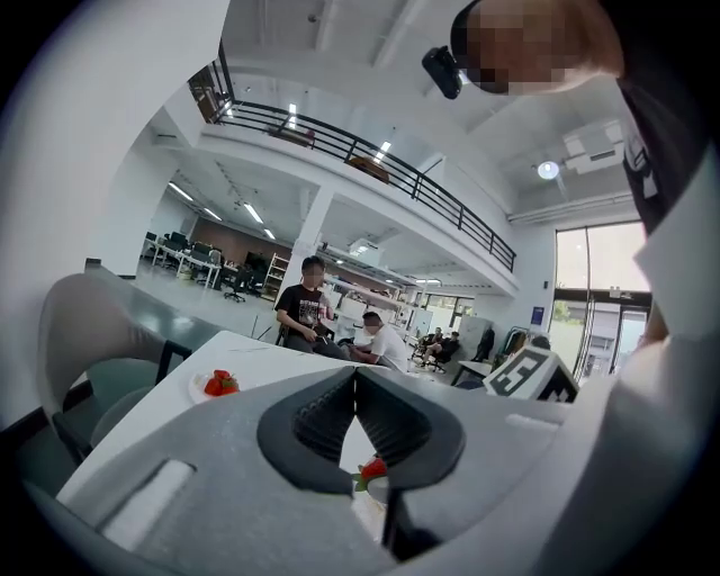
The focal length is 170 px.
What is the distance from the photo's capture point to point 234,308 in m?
3.713

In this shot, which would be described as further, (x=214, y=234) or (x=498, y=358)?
(x=214, y=234)

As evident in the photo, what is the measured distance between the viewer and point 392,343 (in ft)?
5.890

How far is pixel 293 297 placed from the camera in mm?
1357

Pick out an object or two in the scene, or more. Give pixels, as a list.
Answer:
- held strawberry (374, 467)

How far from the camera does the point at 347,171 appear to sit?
2138 mm

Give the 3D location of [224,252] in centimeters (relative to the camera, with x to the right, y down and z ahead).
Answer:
(-492.8, -123.4, 523.8)

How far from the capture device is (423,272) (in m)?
5.010

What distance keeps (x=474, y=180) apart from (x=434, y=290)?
382.7cm

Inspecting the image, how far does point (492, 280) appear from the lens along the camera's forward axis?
129.32 inches

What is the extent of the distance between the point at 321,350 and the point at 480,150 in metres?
5.970

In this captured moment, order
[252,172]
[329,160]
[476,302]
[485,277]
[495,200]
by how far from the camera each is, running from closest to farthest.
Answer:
[329,160]
[252,172]
[485,277]
[495,200]
[476,302]

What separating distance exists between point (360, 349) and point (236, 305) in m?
4.027

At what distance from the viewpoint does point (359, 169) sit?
8.634 ft

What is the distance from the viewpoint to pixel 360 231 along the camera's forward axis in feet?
12.635

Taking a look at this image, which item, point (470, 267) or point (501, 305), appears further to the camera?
point (501, 305)

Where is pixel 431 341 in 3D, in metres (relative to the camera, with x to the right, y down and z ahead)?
(2.188, 1.671, 4.754)

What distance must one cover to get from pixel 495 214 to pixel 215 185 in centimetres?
738.4
